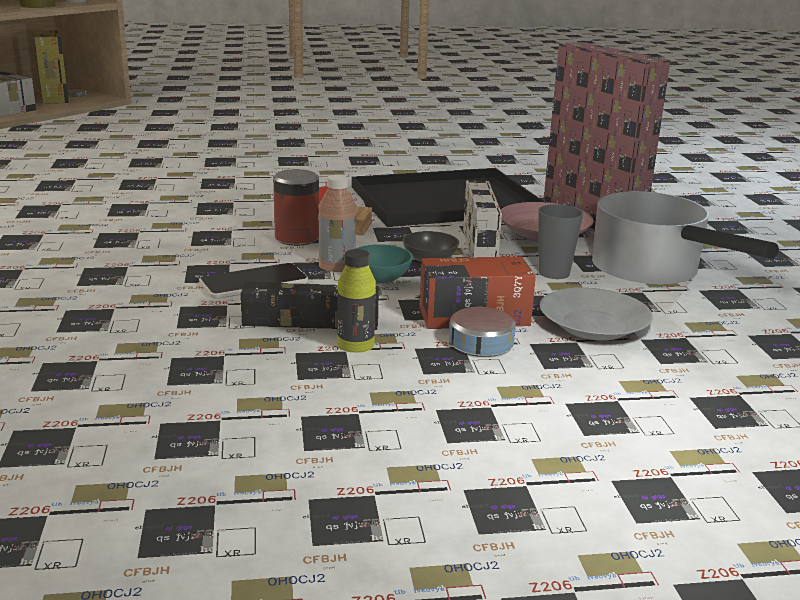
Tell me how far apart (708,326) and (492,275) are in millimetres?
316

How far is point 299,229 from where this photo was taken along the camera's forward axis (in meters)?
1.489

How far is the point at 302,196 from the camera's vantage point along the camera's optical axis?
1.468 metres

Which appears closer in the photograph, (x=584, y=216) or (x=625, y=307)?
(x=625, y=307)

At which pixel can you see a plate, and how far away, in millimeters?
[596, 312], 1293 millimeters

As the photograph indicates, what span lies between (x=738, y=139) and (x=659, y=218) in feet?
2.874

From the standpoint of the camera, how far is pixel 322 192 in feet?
5.204

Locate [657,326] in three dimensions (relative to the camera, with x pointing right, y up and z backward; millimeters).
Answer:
(354, -36, -1266)

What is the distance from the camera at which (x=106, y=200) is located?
1685 mm

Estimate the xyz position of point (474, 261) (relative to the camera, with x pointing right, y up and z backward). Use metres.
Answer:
(0.102, 0.053, -1.264)

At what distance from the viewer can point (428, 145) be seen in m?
2.114

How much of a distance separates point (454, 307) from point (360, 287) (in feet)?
0.512

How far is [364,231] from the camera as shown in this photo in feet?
5.128

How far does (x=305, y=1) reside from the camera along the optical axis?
3835mm

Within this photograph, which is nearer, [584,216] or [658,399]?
[658,399]

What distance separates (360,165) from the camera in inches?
76.61

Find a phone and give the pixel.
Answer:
(237, 278)

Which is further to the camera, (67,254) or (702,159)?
(702,159)

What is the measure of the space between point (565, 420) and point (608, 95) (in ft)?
2.310
